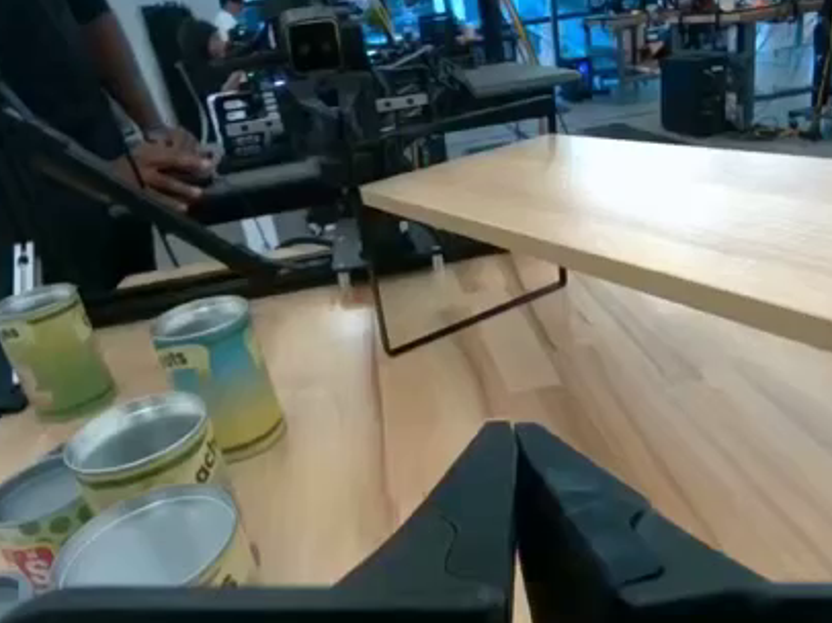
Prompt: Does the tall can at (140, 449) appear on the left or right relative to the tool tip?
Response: Left, as far as I can tell.

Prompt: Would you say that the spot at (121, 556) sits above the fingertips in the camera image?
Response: No.

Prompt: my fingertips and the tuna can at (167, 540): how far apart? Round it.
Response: My estimate: 7 in.

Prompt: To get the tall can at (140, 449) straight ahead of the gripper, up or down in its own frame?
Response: The gripper should go down.

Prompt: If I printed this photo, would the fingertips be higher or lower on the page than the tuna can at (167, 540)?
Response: The fingertips are higher in the photo.

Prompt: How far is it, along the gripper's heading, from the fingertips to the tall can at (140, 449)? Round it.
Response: That'd be 7 in.

